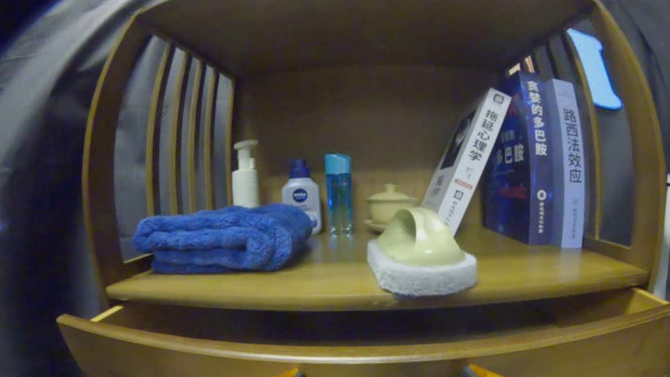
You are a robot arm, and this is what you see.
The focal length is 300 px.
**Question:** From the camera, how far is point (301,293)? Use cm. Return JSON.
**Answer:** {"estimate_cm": 20.9}

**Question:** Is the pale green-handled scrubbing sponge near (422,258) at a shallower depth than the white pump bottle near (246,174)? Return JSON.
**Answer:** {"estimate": true}

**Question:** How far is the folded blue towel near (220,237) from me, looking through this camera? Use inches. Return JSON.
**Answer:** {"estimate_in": 10.7}

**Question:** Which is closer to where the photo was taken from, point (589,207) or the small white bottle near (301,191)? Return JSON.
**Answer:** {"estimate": "point (589,207)"}

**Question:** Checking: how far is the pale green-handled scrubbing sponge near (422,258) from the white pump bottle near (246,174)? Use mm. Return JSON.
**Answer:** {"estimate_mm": 393}

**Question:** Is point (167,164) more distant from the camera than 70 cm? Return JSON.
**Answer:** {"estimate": false}

